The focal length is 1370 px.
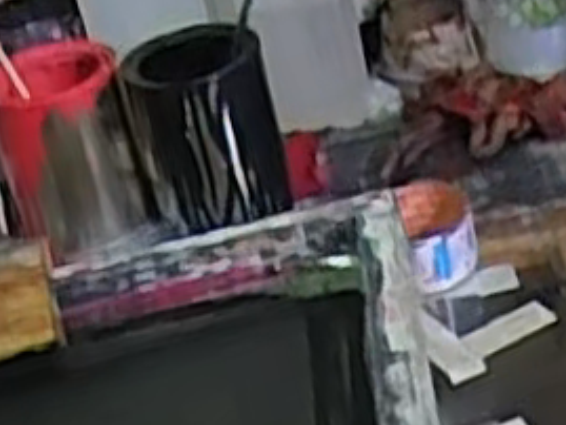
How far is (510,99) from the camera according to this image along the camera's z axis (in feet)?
3.534

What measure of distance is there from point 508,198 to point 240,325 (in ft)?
0.790

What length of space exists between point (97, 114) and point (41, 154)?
0.056 metres

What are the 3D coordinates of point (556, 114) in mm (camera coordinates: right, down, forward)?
(217, -77, 1076)

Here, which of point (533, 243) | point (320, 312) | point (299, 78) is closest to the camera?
point (320, 312)

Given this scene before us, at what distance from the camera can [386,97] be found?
1.186m

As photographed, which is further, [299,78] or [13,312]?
[299,78]

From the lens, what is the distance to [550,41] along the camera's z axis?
1167 mm

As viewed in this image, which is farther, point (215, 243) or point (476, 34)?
point (476, 34)

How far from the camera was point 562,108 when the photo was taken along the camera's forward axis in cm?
107.5

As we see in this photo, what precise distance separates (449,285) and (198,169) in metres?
0.208

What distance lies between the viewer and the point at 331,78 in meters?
1.156

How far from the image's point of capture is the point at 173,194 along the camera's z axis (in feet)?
3.372

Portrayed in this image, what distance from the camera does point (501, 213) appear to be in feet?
3.332

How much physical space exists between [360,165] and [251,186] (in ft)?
0.352

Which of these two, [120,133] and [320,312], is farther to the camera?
[120,133]

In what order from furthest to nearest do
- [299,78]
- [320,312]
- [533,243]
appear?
[299,78]
[533,243]
[320,312]

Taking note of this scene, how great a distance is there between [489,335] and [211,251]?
0.191 m

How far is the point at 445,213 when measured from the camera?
99.4 centimetres

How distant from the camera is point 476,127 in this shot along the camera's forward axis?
108.2 cm

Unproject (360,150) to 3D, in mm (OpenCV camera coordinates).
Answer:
(64, -51, 1121)

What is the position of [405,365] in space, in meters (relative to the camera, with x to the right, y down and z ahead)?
(0.067, 0.084, 0.759)

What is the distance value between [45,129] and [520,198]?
1.168 ft
